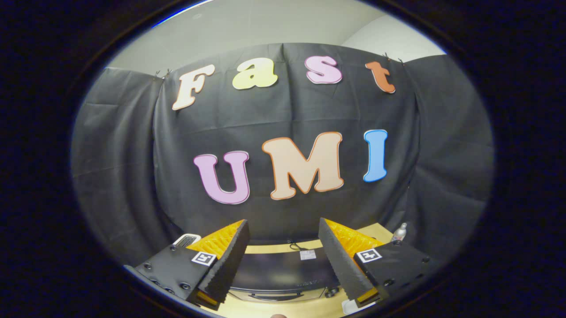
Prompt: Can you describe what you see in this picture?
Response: Two dark gripper fingers with yellow-orange inner parts point toward a light wooden table, with colorful letters spelling "Fast UMI" on a black cloth backdrop behind it.

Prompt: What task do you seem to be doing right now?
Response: No clear task is underway; the gripper is open and facing a display of letters.

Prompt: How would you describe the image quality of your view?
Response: Well lit, with strong fisheye distortion and dark corners.

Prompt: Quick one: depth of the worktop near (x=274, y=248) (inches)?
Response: 26.3 in

